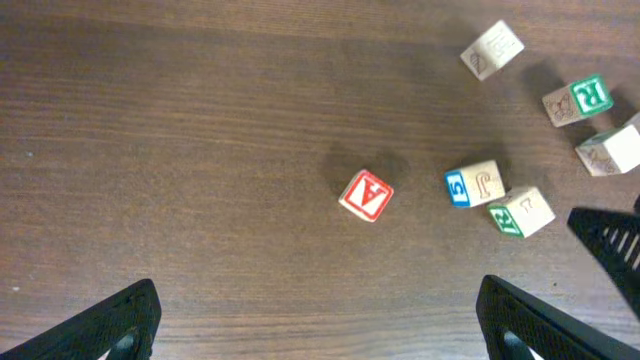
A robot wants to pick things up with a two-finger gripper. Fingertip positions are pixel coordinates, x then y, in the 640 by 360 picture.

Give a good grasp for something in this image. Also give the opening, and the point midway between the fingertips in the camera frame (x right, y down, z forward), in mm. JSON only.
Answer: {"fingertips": [[455, 229], [472, 141]], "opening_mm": 78, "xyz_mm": [124, 3, 280]}

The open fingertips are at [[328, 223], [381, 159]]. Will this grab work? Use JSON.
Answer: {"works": true}

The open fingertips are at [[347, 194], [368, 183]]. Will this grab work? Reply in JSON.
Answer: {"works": false, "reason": "too_narrow"}

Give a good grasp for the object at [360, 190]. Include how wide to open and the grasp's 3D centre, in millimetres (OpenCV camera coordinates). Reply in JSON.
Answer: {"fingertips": [[335, 178], [387, 215]], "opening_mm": 53, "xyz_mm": [34, 13, 273]}

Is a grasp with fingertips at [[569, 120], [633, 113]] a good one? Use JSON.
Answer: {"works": false, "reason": "finger_hits_object"}

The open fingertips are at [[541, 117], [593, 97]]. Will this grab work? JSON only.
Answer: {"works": true}

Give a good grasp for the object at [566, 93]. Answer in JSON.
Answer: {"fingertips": [[562, 77], [589, 123]]}

